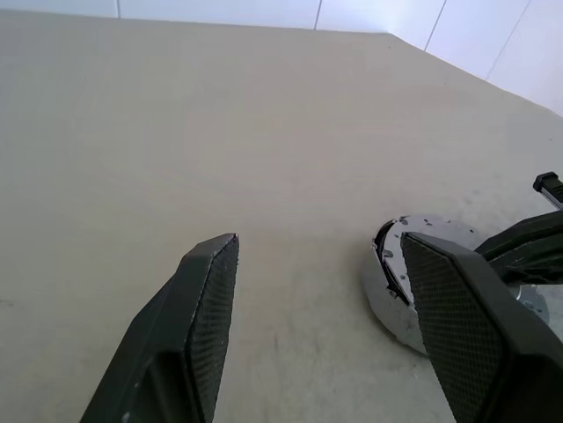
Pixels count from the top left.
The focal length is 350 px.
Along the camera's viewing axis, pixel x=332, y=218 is 268mm out.
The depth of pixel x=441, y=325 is 80mm.
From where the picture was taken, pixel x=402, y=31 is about 799mm away.
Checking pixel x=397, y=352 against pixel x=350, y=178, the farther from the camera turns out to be pixel x=350, y=178.
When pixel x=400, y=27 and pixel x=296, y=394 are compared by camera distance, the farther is pixel x=400, y=27.
